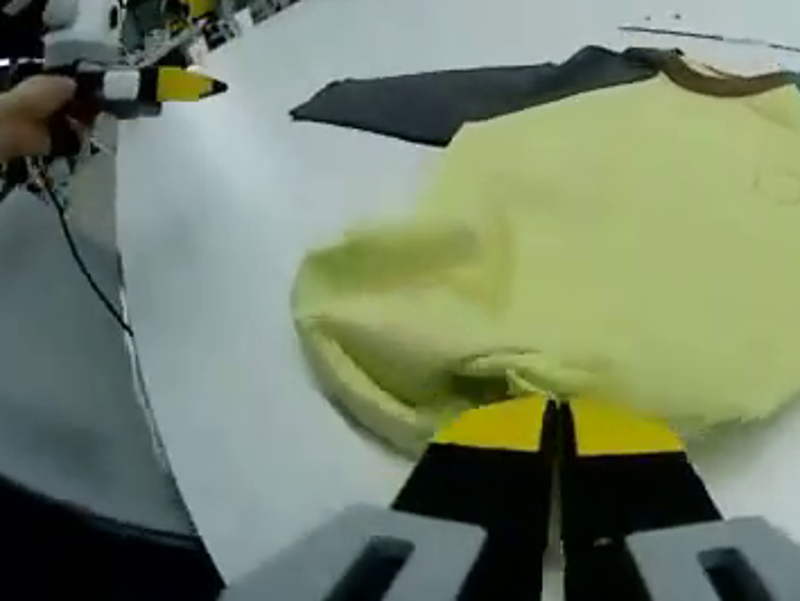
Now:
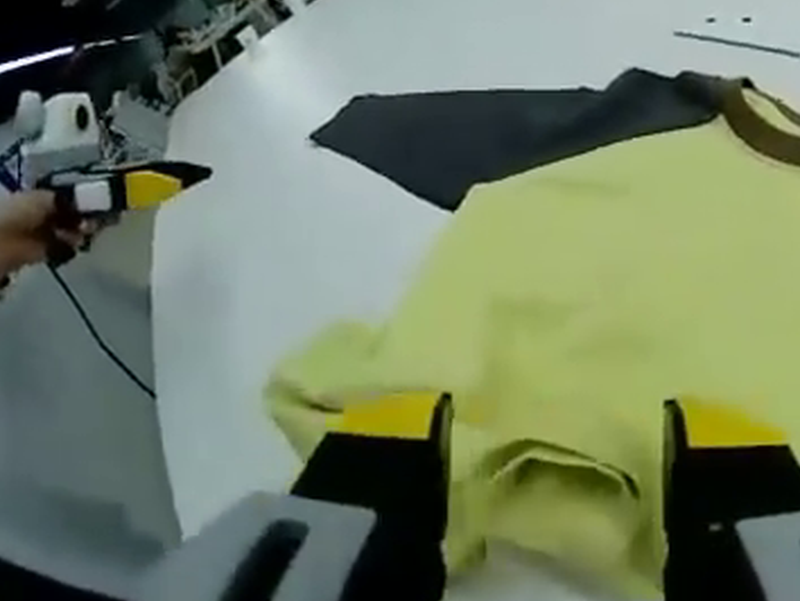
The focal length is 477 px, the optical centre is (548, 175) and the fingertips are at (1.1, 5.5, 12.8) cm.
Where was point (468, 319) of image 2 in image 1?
[472, 204]
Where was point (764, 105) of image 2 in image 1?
[694, 64]
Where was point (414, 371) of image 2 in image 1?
[426, 248]
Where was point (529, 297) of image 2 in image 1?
[518, 189]
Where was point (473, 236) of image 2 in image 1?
[467, 154]
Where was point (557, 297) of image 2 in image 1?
[545, 184]
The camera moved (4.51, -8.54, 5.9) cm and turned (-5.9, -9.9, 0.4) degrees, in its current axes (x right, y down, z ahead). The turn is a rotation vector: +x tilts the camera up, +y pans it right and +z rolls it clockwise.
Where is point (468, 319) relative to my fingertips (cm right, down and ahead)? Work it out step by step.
Match in image 1: (472, 204)
Lens distortion: small
Corrected for the turn = (472, 204) rotated by (5.9, 9.9, -0.4) degrees = (555, 155)
Parallax in y = 155 − 319 = -164 px
Pixels from centre = 155 − 175 = -20 px
Depth = (focal length × move down − pixels from centre × move ahead) ÷ parallax = (477 × (-8.54) − (-20) × 5.9) ÷ (-164) = (-4073.58 − (-118)) ÷ (-164) = -3955.58 ÷ (-164) = 24.1 cm
Right of the camera ≈ -4.2 cm
Down from the camera ≈ 7.6 cm
From the fingertips = (right, down, depth) − fingertips = (-4.2, 7.6, 24.1) − (1.1, 5.5, 12.8) = (-5.3, 2.1, 11.3) cm
Between the fingers? no
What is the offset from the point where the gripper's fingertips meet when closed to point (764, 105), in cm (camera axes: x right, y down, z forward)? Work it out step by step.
Match in image 1: (694, 64)
Lens distortion: noticeable, but triangulation still works here
Corrected for the turn = (694, 64) rotated by (5.9, 9.9, -0.4) degrees = (796, -1)
Parallax in y = -1 − 105 = -106 px
Pixels from centre = -1 − 175 = -176 px
Depth = (focal length × move down − pixels from centre × move ahead) ÷ parallax = (477 × (-8.54) − (-176) × 5.9) ÷ (-106) = (-4073.58 − (-1038.4)) ÷ (-106) = -3035.18 ÷ (-106) = 28.6 cm
Right of the camera ≈ 14.1 cm
Down from the camera ≈ -4.6 cm
From the fingertips = (right, down, depth) − fingertips = (14.1, -4.6, 28.6) − (1.1, 5.5, 12.8) = (13.0, -10.1, 15.8) cm
Between the fingers? no
